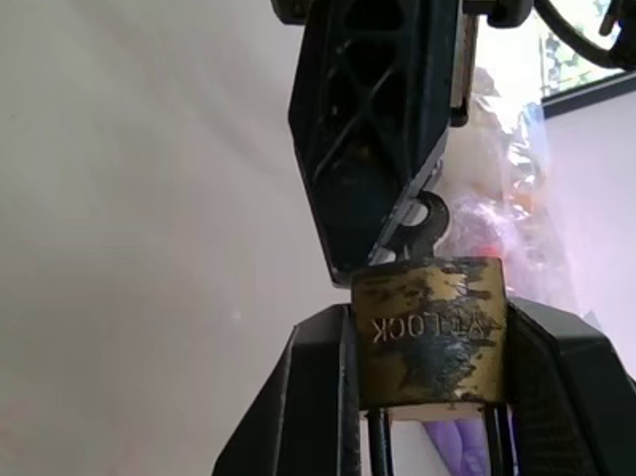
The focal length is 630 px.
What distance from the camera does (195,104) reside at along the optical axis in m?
0.29

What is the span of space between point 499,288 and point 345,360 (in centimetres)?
2.8

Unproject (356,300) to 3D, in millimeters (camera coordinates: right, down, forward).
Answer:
(6, 9, 94)

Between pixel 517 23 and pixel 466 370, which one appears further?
pixel 517 23

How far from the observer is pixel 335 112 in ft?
0.34

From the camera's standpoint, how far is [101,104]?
0.800 feet

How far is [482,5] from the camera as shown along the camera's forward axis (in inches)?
5.31

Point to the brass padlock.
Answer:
(431, 346)

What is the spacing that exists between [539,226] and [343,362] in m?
0.51

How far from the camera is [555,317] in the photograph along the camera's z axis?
86 millimetres

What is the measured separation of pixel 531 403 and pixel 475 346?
0.039 ft

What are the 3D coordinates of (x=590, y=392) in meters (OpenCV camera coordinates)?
(0.030, 0.017, 0.066)

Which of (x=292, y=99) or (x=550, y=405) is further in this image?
(x=292, y=99)

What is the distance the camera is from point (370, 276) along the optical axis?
94mm

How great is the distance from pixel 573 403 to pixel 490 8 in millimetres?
97

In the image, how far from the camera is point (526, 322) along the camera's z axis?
85 millimetres

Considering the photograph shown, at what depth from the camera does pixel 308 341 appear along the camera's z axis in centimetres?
8.5

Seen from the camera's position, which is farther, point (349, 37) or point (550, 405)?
point (349, 37)
